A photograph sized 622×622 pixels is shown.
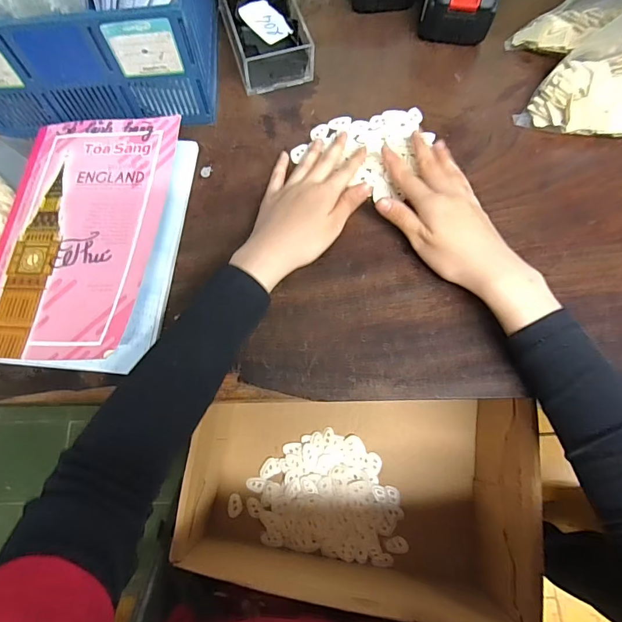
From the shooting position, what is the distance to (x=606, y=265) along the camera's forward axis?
1.324 feet

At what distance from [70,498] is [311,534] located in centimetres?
29.5

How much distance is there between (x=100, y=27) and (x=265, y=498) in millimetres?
510

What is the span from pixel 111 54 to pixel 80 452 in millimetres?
346

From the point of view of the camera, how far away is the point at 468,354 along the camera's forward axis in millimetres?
369

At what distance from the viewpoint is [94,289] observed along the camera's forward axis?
0.342 m

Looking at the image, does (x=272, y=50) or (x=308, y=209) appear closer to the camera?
(x=308, y=209)

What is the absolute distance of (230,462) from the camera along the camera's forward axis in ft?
1.657

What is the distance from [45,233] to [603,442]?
489 millimetres

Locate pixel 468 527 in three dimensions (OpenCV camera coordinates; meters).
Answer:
(0.185, 0.254, 0.492)

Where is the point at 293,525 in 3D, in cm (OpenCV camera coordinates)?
(-2.1, 25.2, 47.7)

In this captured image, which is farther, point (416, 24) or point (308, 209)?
point (416, 24)

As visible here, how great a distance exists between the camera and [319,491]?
489 millimetres

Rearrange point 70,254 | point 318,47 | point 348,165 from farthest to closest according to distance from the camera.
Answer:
point 318,47
point 348,165
point 70,254

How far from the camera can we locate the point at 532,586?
0.379m

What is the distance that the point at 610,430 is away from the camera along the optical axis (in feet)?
0.972

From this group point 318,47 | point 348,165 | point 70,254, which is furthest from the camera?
point 318,47

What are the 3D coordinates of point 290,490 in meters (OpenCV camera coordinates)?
(-0.026, 0.216, 0.490)

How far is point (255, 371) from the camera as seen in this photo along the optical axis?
0.361 meters

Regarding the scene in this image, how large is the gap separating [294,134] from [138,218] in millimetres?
197

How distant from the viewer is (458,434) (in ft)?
1.732

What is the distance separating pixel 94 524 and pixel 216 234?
267mm

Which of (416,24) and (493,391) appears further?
(416,24)
